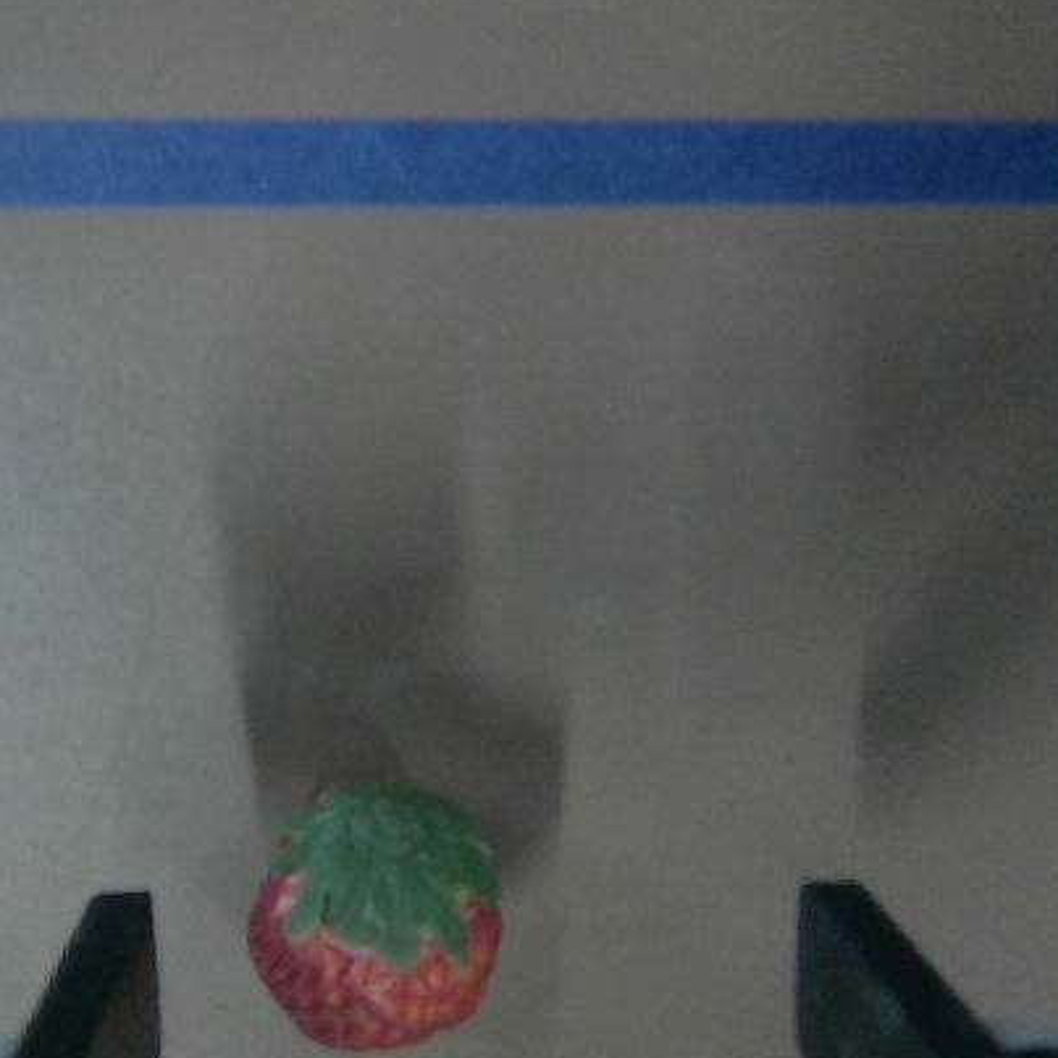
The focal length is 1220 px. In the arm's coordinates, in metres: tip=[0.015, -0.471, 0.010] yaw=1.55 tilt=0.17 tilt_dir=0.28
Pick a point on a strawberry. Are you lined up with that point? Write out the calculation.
Strawberry: at (379, 922)
Spot straight below the gripper: (471, 930)
Gap right in the picture ≈ -0.012 m
Gap up in the picture ≈ 0.011 m
Picture right, in the arm's axes = (cos(yaw), sin(yaw)) = (cos(1.55), sin(1.55)) = (0.021, 1.000)
Picture up, in the arm's axes = (-sin(yaw), cos(yaw)) = (-1.000, 0.021)
Move = gap right × picture right + gap up × picture up = -0.012 × (0.021, 1.000) + 0.011 × (-1.000, 0.021) = (-0.011, -0.012) m
Target = tip + move = (0.015, -0.471) + (-0.011, -0.012) = (0.004, -0.483) m
Distance to move = √((-0.011)² + (-0.012)²) = 0.016 m
Lined up (within 0.02 m)? 0.016 < 0.02, so yes
